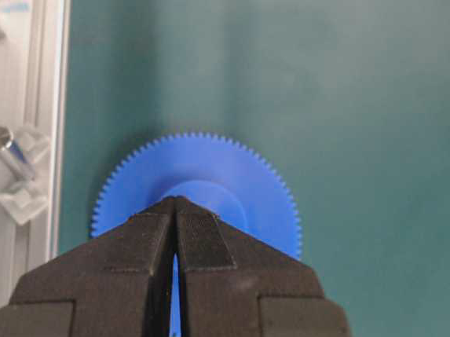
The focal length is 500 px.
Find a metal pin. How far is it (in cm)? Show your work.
Pixel: (0, 139)
Edges: (2, 160), (20, 148)
Size in pixels = sqrt((20 - 2)^2 + (160 - 148)^2) = 22 px
True size ≈ 1.1 cm
Depth = focal length * true size / size in pixels = 500 * 1.1 / 22 = 25.0 cm
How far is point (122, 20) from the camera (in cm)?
36.0
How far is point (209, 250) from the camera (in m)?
0.111
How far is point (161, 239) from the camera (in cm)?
12.1
